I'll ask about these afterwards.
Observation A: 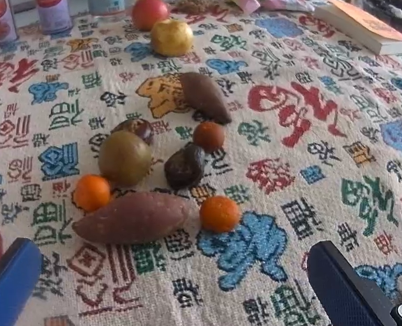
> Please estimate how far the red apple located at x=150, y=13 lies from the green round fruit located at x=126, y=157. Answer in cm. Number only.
34.7
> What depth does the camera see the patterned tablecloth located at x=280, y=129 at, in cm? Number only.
36.5
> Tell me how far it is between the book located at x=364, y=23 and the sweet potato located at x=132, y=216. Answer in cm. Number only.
59.8
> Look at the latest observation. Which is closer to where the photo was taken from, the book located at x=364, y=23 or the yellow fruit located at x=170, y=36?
yellow fruit
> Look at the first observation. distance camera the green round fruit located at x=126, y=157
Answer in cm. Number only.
27.4
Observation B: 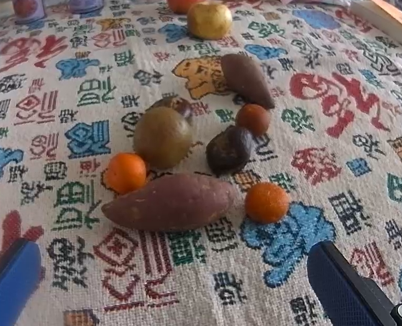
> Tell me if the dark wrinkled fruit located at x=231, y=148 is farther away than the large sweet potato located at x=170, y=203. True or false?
true
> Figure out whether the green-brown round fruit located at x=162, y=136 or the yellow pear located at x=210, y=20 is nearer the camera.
green-brown round fruit
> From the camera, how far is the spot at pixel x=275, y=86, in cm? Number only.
37.4
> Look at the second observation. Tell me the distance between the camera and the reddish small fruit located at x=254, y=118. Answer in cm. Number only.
29.2
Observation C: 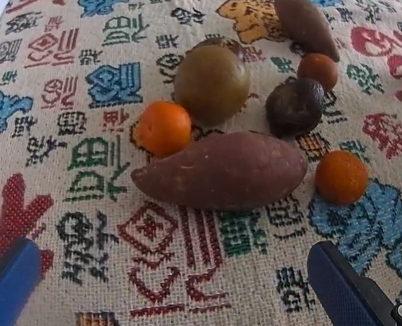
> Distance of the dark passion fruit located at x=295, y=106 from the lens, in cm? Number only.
19.5
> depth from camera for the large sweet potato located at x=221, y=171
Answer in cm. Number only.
15.6
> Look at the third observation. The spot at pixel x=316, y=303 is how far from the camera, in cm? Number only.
14.9
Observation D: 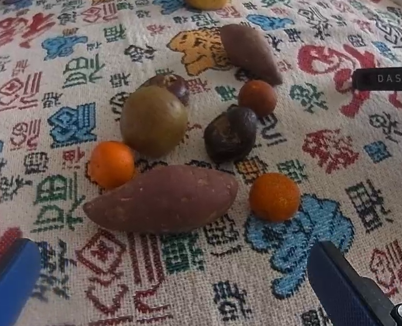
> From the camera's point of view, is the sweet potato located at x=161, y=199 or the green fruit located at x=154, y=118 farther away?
green fruit
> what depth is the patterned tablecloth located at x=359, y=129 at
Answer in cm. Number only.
26.0
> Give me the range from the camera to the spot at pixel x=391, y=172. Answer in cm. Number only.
23.2
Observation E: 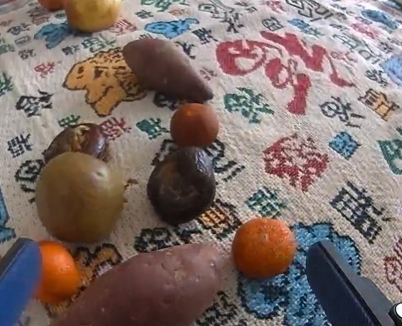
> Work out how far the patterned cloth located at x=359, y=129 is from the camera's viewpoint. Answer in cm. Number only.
23.8
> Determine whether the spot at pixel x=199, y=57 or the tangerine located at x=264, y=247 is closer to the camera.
tangerine located at x=264, y=247
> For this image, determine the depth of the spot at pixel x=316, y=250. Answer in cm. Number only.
10.9
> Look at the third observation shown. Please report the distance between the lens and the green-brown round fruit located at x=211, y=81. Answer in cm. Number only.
18.8
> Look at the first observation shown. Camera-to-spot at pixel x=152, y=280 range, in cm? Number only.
23.2
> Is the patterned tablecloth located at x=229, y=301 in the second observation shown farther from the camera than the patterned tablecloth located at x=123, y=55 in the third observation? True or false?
false
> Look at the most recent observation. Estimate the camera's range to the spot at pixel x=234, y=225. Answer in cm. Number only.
18.2
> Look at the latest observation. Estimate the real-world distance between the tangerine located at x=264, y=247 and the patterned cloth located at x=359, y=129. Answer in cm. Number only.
14.8
